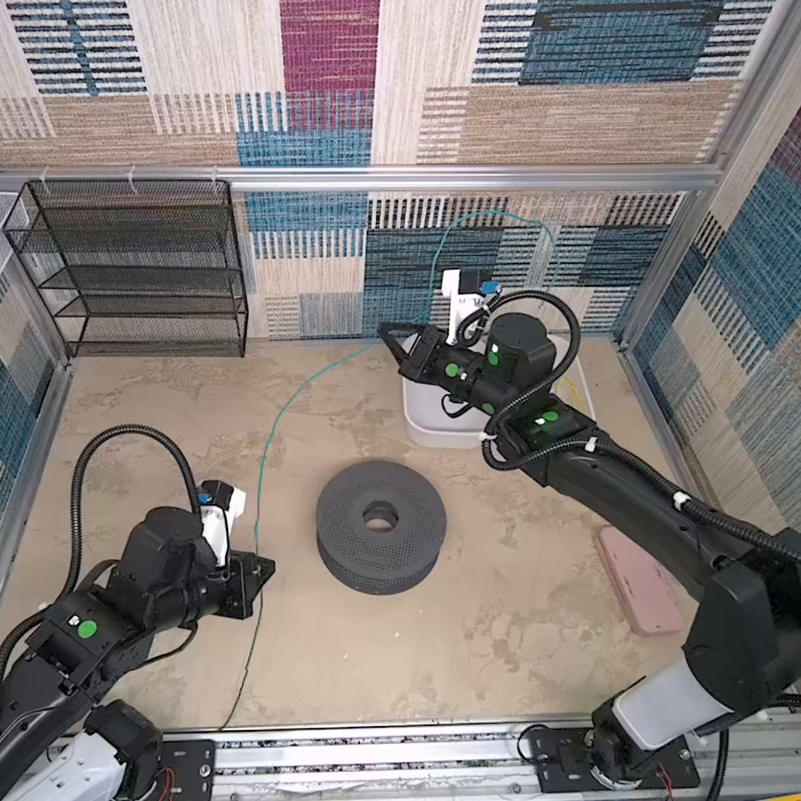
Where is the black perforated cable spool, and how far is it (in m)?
(400, 559), 0.861 m
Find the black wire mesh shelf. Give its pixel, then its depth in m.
(120, 268), 1.127 m
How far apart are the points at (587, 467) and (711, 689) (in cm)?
20.2
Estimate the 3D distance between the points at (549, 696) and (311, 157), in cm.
87.9
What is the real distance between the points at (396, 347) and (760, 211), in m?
0.637
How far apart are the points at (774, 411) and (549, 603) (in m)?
0.442
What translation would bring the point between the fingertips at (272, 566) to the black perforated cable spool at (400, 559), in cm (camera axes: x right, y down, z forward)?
17.5, 2.6, 12.8
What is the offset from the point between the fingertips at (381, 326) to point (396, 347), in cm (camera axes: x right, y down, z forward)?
1.6, 3.1, -2.6
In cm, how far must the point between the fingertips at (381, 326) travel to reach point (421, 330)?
7.0
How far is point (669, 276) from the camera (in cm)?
114.0
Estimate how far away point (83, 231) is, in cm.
105.9
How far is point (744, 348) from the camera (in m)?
0.945
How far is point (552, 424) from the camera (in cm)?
61.4
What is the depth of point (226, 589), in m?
0.635
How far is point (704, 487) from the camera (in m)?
1.050
